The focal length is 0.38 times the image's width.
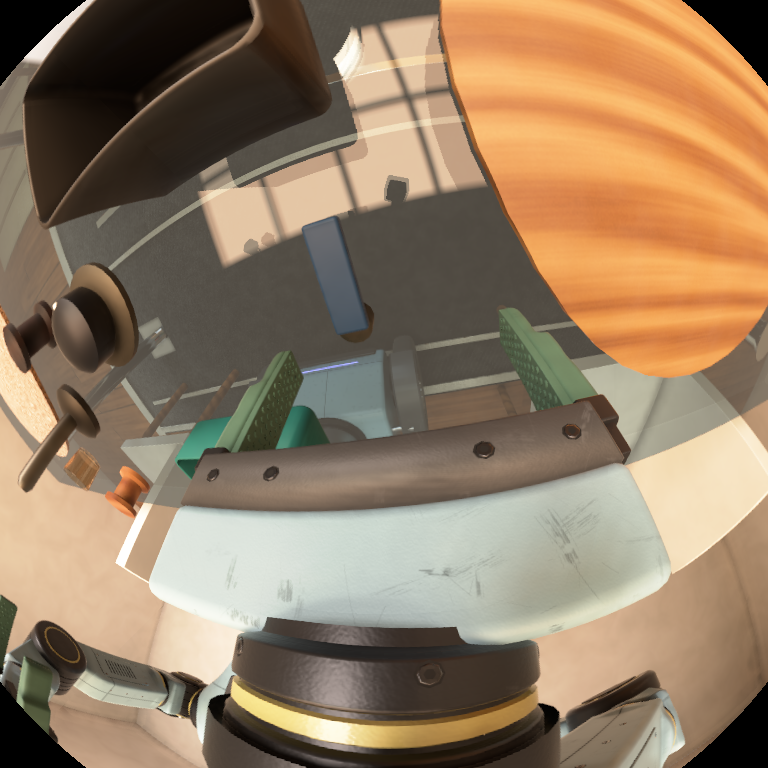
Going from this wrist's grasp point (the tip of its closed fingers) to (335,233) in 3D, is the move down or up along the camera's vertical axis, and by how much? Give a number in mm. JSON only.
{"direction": "up", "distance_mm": 48}

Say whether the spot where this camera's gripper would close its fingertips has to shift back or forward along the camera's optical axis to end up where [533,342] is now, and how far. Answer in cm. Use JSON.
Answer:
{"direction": "back", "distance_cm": 4.6}

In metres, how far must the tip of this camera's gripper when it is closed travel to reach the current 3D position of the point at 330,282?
0.046

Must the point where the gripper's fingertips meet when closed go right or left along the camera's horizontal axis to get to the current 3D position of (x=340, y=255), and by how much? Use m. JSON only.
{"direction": "left", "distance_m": 0.026}

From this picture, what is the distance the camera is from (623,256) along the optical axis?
128mm

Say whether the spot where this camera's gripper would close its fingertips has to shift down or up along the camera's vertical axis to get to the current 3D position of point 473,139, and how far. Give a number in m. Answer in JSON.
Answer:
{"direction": "up", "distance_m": 0.102}

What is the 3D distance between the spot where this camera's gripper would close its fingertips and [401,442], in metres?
0.092

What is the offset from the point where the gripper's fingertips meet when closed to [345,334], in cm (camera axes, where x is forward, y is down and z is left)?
(0.6, -0.7, 2.6)

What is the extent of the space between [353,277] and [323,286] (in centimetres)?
1.5

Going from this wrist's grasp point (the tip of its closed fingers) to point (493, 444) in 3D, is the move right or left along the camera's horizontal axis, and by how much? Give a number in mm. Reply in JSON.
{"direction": "right", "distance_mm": 18}

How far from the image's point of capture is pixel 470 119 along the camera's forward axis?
3.82 inches

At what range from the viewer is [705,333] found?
146 millimetres

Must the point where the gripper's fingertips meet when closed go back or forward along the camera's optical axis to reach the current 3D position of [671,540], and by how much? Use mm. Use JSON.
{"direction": "forward", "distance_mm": 284}

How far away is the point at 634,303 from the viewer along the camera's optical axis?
145mm

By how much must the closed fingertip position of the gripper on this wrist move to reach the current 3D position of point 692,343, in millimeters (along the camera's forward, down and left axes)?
(3, -16, -269)

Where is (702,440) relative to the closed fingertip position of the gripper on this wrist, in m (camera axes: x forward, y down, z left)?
(0.218, 0.149, -0.717)

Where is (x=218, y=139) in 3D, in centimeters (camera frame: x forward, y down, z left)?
(8.0, -10.5, 7.1)

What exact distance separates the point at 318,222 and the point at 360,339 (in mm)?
67

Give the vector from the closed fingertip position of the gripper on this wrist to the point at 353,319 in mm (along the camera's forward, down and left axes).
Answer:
(-6, -12, 21)

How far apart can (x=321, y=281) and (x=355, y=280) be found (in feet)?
0.054
